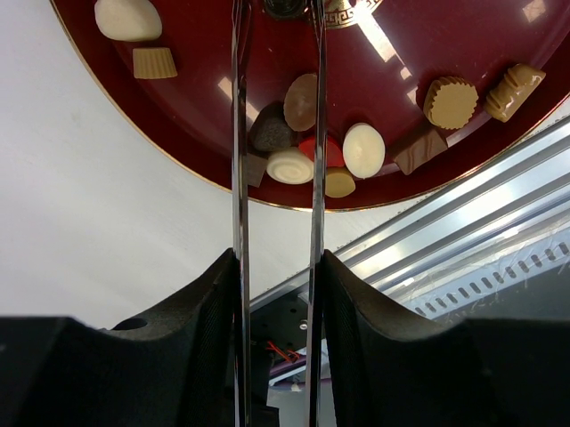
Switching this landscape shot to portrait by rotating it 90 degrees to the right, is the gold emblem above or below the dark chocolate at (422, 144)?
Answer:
Above.
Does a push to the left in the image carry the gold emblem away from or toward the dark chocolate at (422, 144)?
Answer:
Away from.
